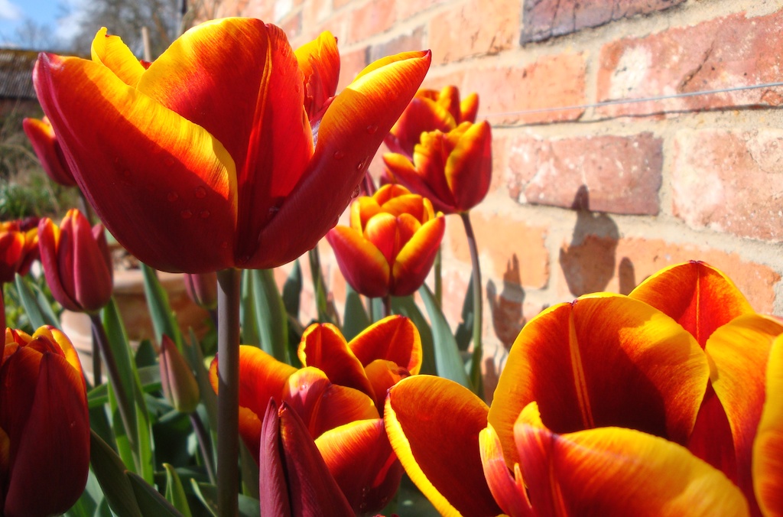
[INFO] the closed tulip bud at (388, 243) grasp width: 5.0 cm.
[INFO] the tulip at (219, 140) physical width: 8.3 cm.
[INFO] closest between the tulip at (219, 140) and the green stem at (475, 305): The tulip.
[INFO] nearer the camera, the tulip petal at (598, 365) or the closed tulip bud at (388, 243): The tulip petal.
